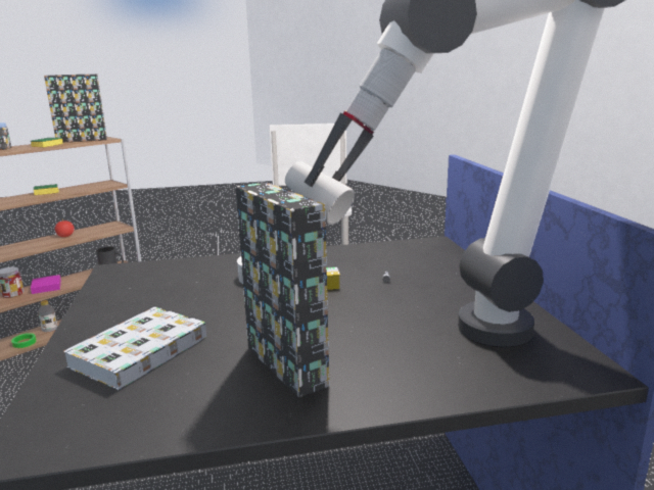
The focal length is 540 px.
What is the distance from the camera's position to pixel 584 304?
0.999 m

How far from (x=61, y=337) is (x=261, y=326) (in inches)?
17.10

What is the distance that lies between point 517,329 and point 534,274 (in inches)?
4.18

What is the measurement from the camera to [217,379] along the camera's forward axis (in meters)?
0.905

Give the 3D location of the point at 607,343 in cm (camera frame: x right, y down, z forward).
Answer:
(49.5, 17.4, 94.4)

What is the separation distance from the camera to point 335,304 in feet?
3.855

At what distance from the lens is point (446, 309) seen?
1.138 m

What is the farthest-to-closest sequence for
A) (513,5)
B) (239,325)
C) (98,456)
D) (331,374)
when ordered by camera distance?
(239,325), (331,374), (513,5), (98,456)

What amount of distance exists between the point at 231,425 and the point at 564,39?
79.9cm

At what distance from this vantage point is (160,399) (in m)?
0.853

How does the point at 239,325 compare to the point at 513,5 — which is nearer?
the point at 513,5

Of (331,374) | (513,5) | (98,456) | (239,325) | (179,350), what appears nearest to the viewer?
(98,456)

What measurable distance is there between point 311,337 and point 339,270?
55.1cm

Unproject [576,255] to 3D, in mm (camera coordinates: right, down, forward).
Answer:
(471, 20, 1008)

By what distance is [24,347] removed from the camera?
2340mm

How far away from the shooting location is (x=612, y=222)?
35.66 inches

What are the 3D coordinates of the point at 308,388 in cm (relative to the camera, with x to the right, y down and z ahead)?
(-3.0, 22.9, 85.4)

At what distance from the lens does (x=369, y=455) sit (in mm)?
1670

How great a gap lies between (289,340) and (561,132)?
571 mm

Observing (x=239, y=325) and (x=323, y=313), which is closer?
(x=323, y=313)

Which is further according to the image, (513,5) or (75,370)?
(75,370)

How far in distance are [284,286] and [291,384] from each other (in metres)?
0.169

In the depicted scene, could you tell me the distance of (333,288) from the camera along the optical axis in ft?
4.114
